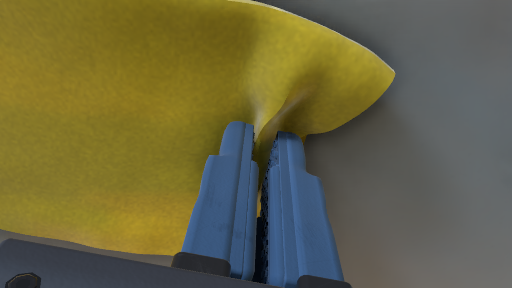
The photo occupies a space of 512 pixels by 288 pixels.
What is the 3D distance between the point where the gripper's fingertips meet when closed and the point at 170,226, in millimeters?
54

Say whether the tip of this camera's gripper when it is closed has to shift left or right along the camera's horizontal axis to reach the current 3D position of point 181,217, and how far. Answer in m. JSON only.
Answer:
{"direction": "left", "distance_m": 0.035}

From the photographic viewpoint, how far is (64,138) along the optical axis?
5.98 inches

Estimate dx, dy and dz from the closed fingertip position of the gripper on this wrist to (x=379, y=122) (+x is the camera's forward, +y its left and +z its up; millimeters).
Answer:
(0, -50, 14)

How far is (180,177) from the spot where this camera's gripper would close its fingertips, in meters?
0.035

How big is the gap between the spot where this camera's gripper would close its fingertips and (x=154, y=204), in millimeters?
52

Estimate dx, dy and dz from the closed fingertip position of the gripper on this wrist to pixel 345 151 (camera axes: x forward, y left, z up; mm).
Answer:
(7, -38, 2)

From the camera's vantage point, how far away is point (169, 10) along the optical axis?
0.122 meters

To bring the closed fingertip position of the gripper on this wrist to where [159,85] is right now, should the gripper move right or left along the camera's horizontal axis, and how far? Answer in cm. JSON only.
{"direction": "left", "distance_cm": 3.7}

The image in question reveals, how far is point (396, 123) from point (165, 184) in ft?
0.329

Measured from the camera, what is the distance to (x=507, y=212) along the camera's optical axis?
173 millimetres

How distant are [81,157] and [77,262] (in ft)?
0.344

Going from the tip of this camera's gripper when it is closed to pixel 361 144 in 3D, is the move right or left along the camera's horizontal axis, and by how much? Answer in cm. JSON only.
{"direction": "right", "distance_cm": 4.4}

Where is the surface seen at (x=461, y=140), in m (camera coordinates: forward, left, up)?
(0.156, -0.086, 0.001)

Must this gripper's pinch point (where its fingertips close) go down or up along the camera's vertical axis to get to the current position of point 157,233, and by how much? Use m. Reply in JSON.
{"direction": "down", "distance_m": 0.036}

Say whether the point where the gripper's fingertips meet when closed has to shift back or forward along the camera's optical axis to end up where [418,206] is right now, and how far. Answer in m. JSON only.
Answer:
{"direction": "forward", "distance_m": 0.019}

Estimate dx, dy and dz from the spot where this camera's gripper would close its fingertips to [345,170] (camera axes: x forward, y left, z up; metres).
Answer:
(0.012, -0.039, -0.007)

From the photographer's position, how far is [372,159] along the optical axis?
16.2cm

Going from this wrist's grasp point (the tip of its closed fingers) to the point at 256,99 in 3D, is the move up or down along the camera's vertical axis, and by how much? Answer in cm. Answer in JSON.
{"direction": "up", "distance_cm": 2.2}

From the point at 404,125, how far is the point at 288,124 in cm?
4.9
